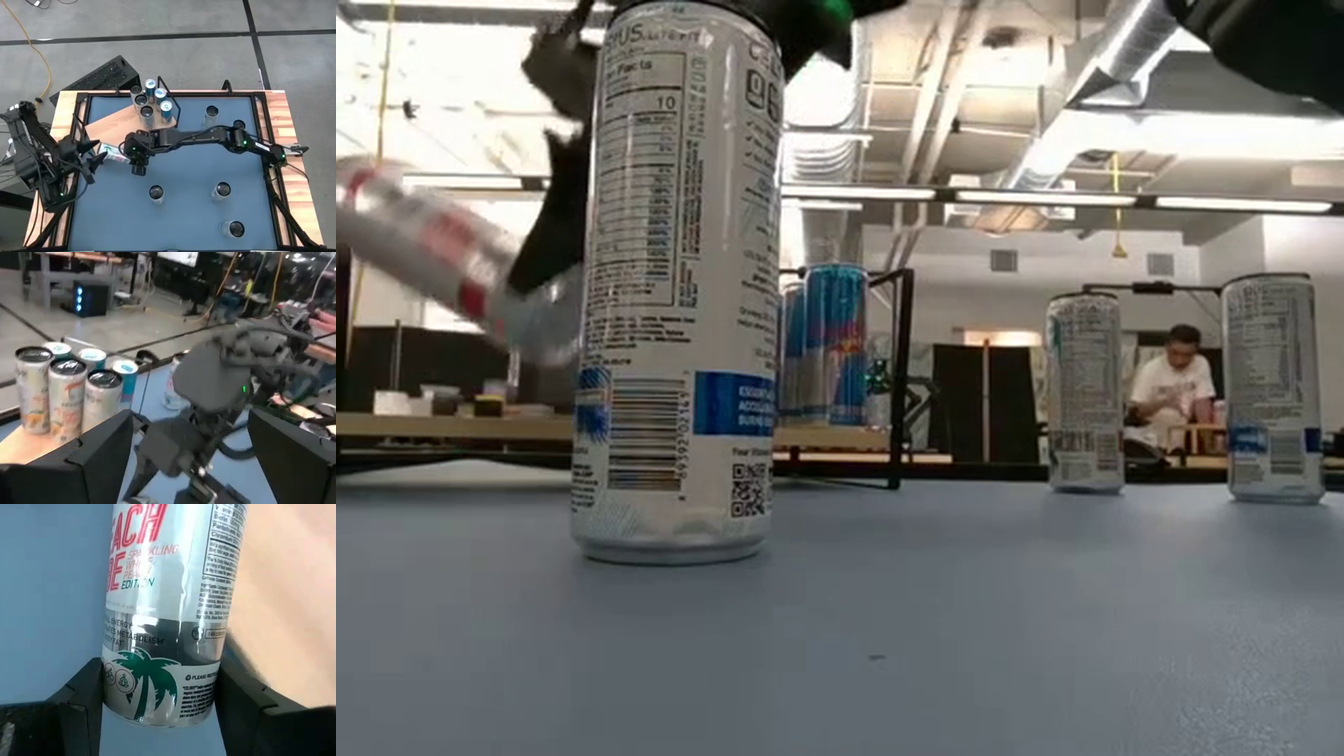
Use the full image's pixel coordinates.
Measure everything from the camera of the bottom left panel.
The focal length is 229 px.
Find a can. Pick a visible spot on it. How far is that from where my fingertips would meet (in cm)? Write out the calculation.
Where the fingertips would meet: at (162, 670), depth ≈ 10.9 cm
Can: at (168, 624), depth ≈ 7.8 cm
Ahead = object depth - fingertip depth = 7.8 - 10.9 = -3.1 cm
Right of the fingertips ≈ -0.1 cm
Down from the fingertips ≈ -2.1 cm
Distance = √(ahead² + right² + down²) = √((-3.1)² + (-0.1)² + (-2.1)²) = 3.7 cm
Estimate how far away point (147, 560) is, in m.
0.08
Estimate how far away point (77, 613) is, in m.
0.22
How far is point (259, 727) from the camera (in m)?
0.07
